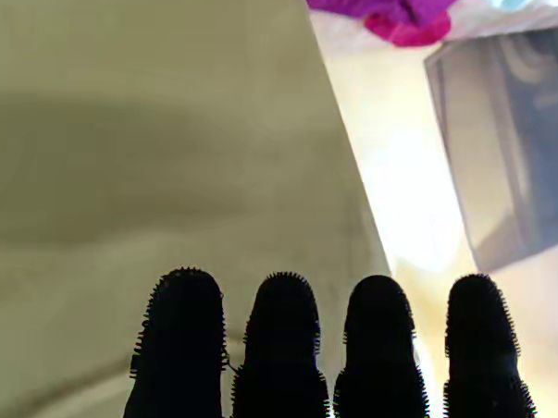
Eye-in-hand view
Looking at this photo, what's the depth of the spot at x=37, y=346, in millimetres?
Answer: Its depth is about 153 mm.
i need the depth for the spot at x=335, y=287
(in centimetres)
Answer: 18.0 cm from the camera.
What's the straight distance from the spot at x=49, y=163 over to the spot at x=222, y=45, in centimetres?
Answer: Somewhere around 6.4 cm.
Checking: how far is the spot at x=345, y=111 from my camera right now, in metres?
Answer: Roughly 0.749 m.
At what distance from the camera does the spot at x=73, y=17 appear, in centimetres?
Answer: That's 16.7 cm.
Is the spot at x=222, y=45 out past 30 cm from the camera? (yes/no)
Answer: No.
